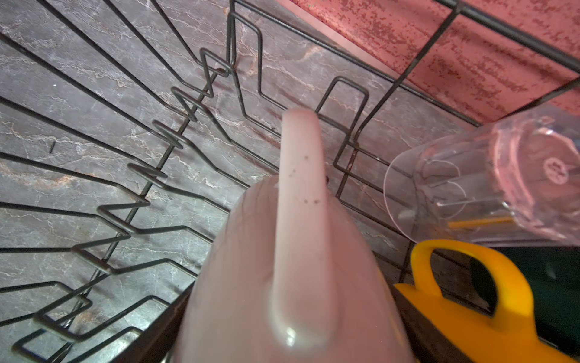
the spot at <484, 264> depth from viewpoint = 4.3 inches
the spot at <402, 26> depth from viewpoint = 8.4 inches
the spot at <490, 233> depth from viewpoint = 4.6 inches
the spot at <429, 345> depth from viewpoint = 2.4 inches
